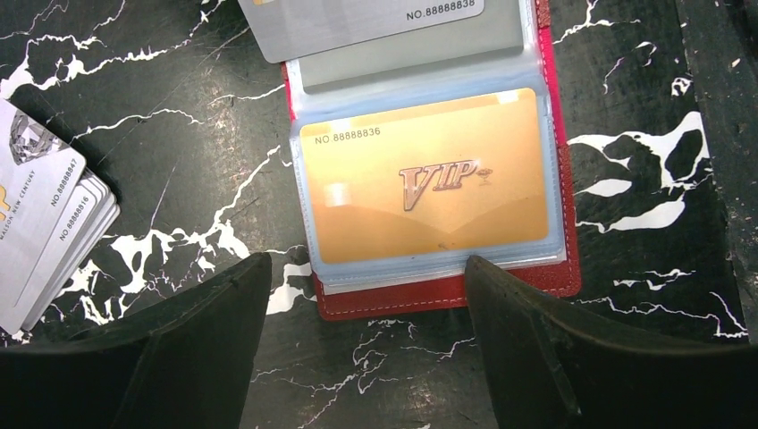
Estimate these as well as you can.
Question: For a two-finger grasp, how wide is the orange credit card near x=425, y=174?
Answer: approximately 55 millimetres

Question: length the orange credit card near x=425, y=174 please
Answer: approximately 87 millimetres

